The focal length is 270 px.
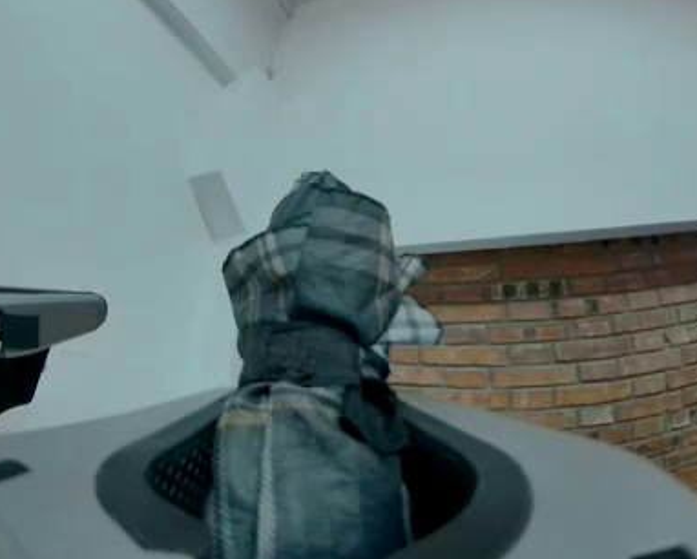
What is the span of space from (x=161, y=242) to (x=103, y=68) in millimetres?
531

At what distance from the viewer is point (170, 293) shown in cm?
70.7

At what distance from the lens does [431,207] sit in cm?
70.7

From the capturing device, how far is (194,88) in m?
0.758

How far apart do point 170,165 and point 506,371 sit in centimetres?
114.2

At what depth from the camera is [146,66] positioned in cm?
56.5

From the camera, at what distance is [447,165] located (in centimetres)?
71.8

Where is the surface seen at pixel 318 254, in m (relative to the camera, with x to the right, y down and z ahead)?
(-0.011, -0.009, 0.096)

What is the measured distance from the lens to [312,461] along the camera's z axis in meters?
0.068

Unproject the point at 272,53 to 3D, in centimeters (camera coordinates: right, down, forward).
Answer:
(-37.0, -117.8, 112.7)

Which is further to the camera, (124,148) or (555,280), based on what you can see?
(555,280)

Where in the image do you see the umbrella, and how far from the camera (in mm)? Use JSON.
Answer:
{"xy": [312, 337], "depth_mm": 90}

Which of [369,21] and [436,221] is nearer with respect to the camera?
[436,221]

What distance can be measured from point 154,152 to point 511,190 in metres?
1.005

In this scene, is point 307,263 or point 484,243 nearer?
point 307,263

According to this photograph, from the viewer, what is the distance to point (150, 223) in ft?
2.101

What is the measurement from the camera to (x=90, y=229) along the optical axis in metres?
0.478

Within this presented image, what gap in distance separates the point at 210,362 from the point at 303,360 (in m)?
0.792
